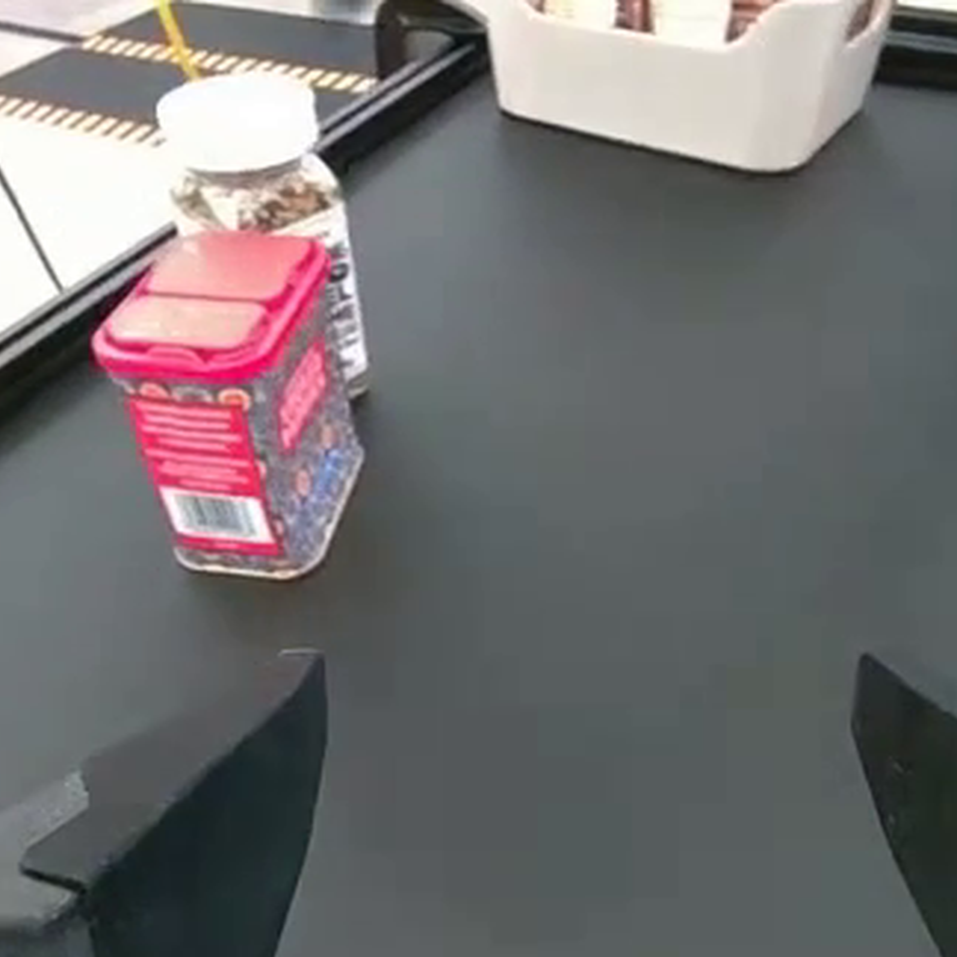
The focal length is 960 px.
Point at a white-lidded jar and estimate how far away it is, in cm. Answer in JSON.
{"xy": [258, 187], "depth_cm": 28.5}
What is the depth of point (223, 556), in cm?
28.5
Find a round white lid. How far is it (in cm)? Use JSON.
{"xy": [237, 119], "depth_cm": 28.2}
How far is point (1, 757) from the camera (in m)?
0.25
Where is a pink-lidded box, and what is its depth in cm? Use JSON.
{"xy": [217, 358], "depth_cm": 23.7}
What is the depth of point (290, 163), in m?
0.28
